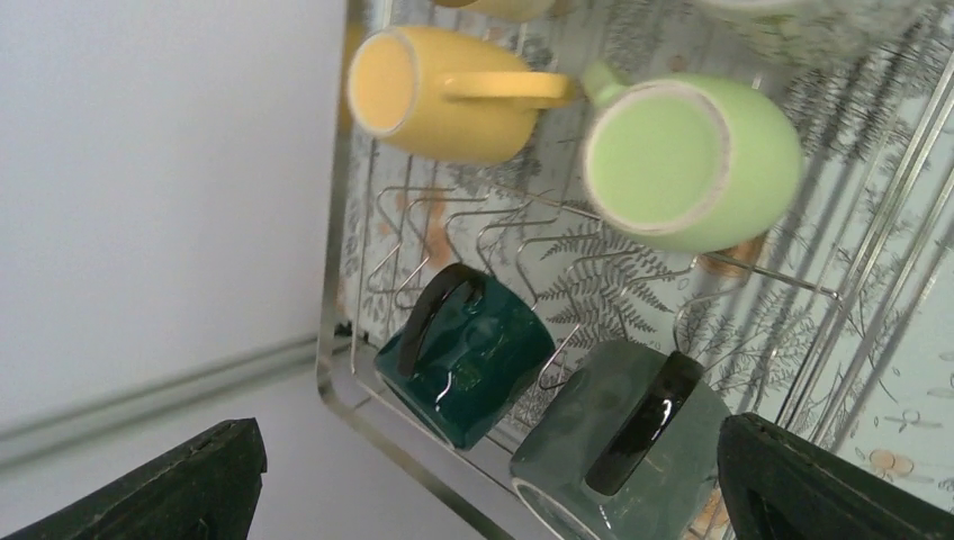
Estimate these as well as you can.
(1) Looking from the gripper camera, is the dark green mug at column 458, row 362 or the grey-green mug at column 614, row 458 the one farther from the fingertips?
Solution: The dark green mug
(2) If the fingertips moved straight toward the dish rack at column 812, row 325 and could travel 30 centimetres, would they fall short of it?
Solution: No
